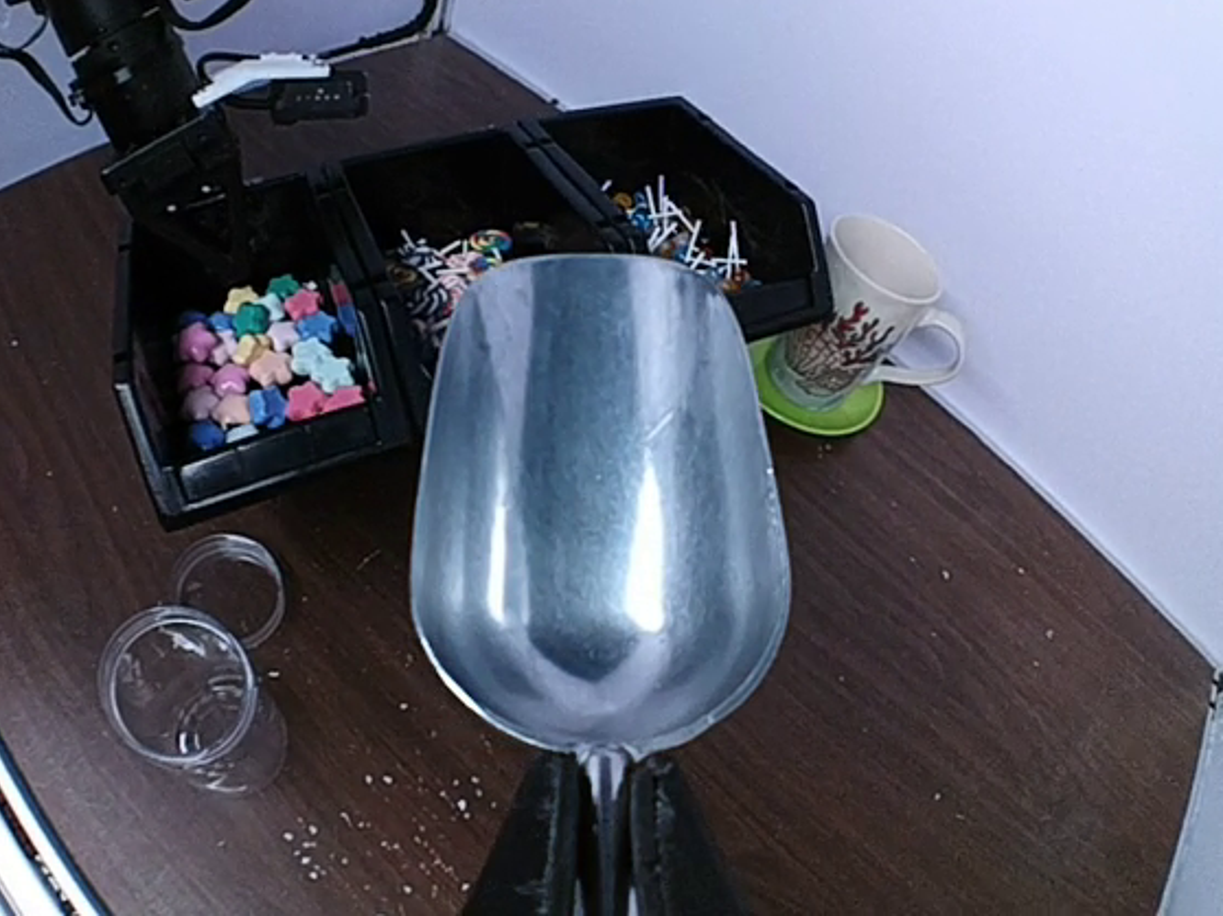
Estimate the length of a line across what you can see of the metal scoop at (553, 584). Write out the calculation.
True size ≈ 5.7 cm
Opposite edges: (413, 584), (787, 584)
Size in pixels = 787 - 413 = 374 px
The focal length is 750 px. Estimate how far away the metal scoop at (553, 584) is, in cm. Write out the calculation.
Distance from the camera = focal length · true size / size in pixels = 750 · 5.7 / 374 = 11.4 cm
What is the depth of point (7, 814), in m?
0.255
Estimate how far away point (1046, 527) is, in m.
0.566
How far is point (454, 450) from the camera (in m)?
0.123
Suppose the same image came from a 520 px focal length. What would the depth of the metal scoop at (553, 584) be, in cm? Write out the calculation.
Distance from the camera = focal length · true size / size in pixels = 520 · 5.7 / 374 = 7.9 cm
